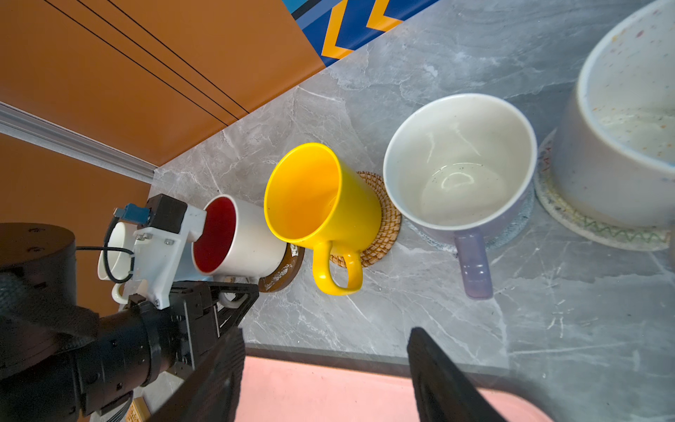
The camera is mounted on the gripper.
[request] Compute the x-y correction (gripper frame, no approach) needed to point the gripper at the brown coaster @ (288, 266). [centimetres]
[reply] left by 4.8 centimeters, then down by 11.1 centimeters
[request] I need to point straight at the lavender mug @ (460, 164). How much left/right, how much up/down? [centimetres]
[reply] right by 12.6 centimeters, then up by 1.8 centimeters
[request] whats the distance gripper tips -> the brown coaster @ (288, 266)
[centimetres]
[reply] 21.0 centimeters
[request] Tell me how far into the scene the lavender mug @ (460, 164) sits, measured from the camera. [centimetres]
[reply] 22.4 centimeters
